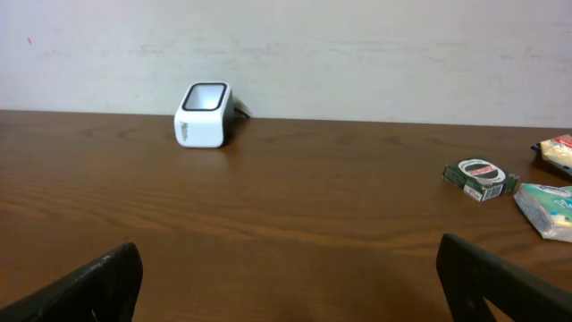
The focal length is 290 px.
What about the dark green Zam-Buk box @ (483, 180), within 0.3 meters of the jaw tips?
[a] No
[b] Yes
a
